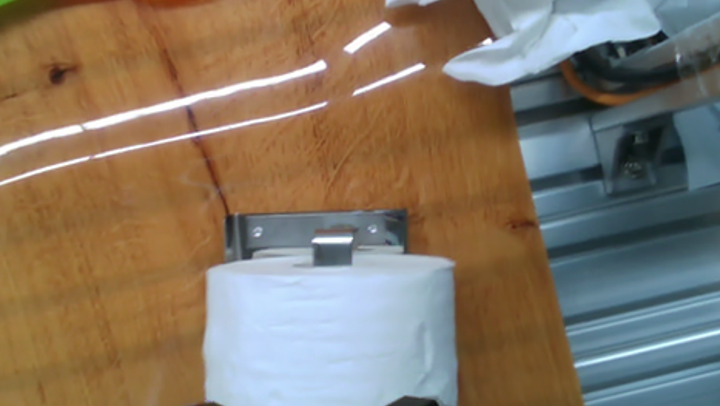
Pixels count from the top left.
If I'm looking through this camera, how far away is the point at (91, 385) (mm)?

~381 millimetres

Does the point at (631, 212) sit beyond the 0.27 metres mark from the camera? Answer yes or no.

Yes

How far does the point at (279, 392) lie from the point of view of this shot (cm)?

~27.7 centimetres

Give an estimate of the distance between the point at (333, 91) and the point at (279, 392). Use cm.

~18.2 centimetres

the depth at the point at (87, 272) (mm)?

~382 millimetres

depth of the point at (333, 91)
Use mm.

~393 millimetres

